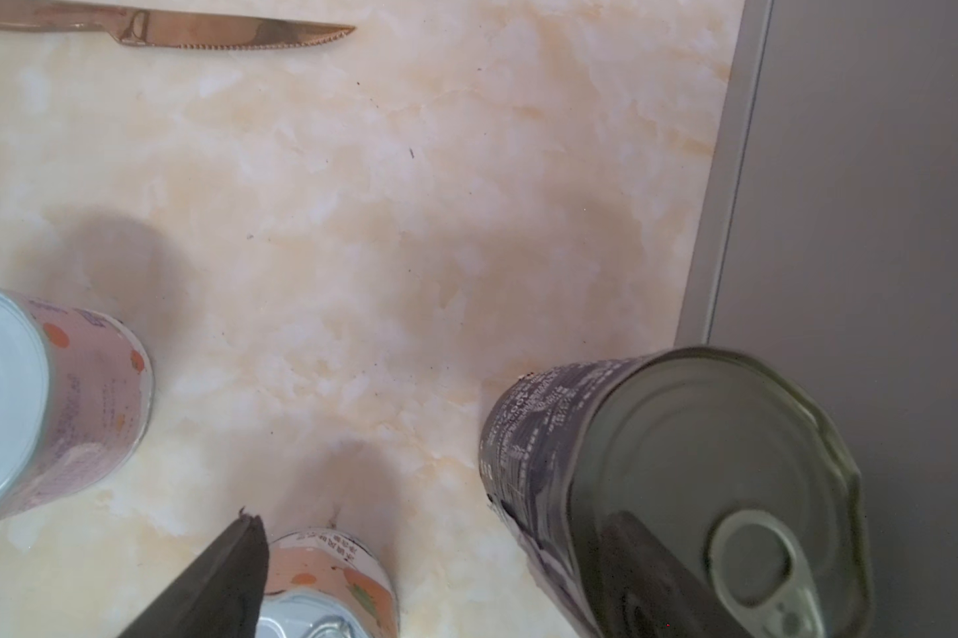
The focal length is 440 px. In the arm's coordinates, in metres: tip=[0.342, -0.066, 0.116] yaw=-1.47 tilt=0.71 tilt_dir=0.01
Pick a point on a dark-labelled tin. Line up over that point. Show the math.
Dark-labelled tin: pixel (646, 448)
Where the gripper would land: (406, 471)
Error right in the picture ≈ 0.048 m
Error up in the picture ≈ 0.017 m
Picture right, in the arm's axes = (cos(yaw), sin(yaw)) = (cos(-1.47), sin(-1.47)) = (0.101, -0.995)
Picture up, in the arm's axes = (-sin(yaw), cos(yaw)) = (0.995, 0.101)
Move = error right × picture right + error up × picture up = 0.048 × (0.101, -0.995) + 0.017 × (0.995, 0.101) = (0.022, -0.046) m
New position = tip + move = (0.342, -0.066) + (0.022, -0.046) = (0.364, -0.112) m
Length of the move = √(0.022² + (-0.046)²) = 0.051 m
Lined up before moving (within 0.02 m)? 0.051 ≥ 0.02, so no
